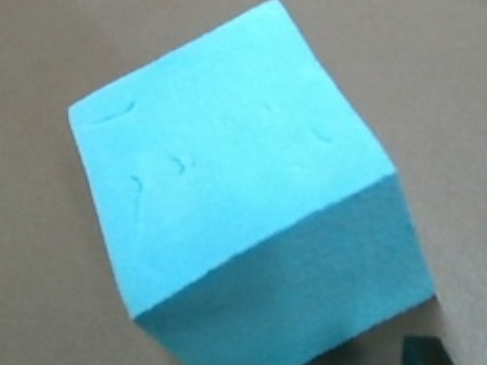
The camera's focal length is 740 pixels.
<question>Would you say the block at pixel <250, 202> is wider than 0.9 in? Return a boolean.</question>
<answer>true</answer>
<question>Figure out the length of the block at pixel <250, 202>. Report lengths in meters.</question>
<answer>0.085 m or so.</answer>
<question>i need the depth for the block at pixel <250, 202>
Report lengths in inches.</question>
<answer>Approximately 5.9 in.</answer>
